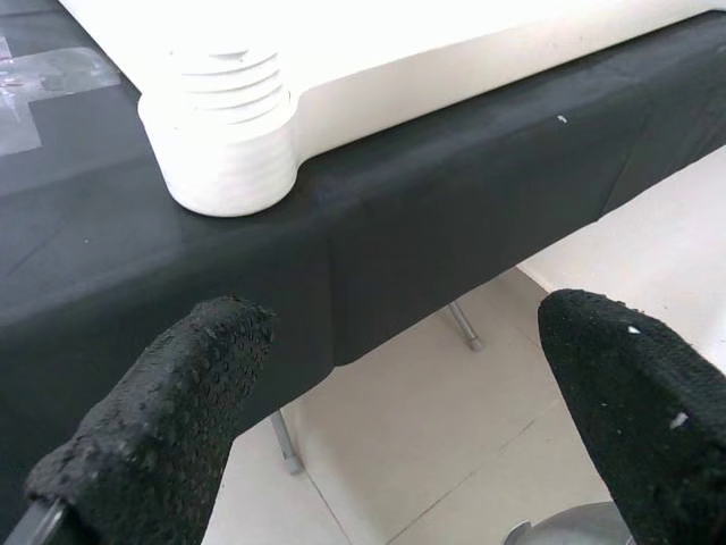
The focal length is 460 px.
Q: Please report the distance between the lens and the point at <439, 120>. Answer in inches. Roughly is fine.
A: 11 in from the camera.
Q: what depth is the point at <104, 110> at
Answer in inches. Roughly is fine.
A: 10 in or so.
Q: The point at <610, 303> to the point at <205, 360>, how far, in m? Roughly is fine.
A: About 0.07 m.
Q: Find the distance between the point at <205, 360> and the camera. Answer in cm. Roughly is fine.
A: About 7 cm.
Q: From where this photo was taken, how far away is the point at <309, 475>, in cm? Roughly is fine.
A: It's about 85 cm away.
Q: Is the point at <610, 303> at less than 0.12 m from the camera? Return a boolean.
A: True
